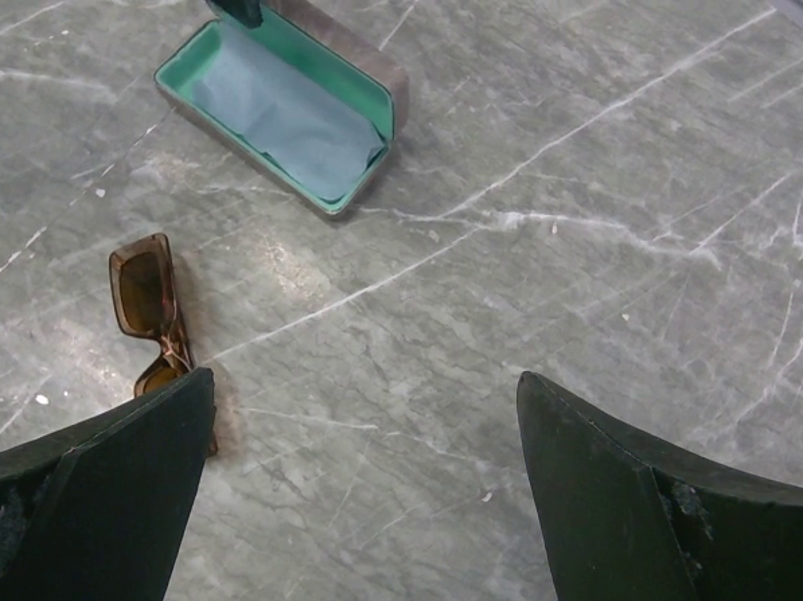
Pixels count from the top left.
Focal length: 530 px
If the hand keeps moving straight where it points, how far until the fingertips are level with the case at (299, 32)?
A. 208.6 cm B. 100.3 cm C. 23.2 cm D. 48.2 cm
C. 23.2 cm
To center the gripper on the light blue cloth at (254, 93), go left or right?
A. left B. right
A. left
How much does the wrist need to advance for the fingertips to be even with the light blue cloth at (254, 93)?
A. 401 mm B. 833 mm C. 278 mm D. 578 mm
C. 278 mm
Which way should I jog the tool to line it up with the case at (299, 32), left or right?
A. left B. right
A. left
